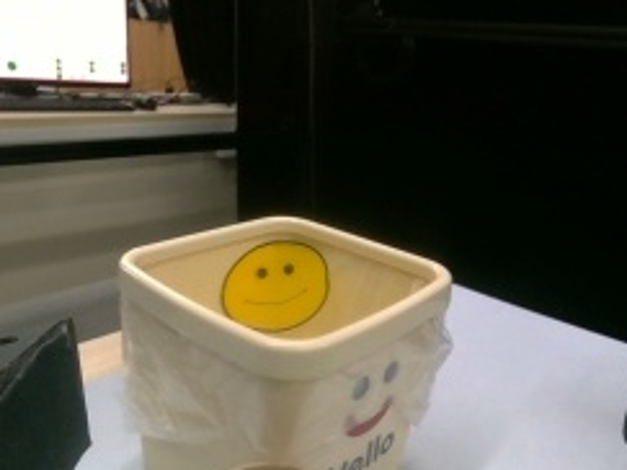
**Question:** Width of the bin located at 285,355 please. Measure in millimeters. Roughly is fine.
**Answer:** 184 millimeters

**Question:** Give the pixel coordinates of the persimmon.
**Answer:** persimmon not visible

